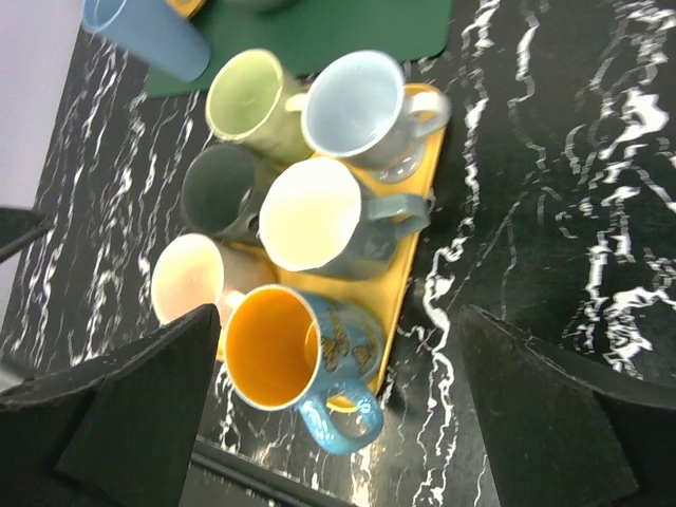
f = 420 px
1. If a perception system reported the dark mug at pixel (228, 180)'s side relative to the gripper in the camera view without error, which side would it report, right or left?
Left.
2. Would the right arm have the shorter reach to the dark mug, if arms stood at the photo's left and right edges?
No.
